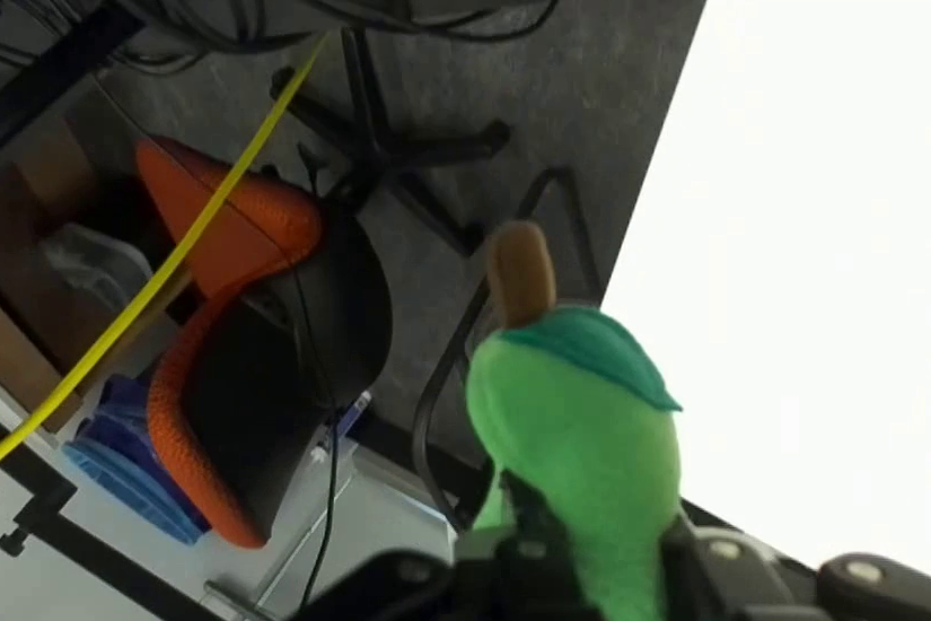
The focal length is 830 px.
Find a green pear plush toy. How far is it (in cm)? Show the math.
Location: (572, 408)
Endpoints: (494, 463), (678, 460)
Apparent span = √((678 − 494)² + (463 − 460)²) = 184 px
Real span ≈ 3.4 cm
Depth = focal length × real span ÷ apparent span = 830 × 3.4 ÷ 184 = 15.3 cm
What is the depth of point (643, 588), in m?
0.14
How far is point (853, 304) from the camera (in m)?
0.47
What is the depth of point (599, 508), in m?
0.14
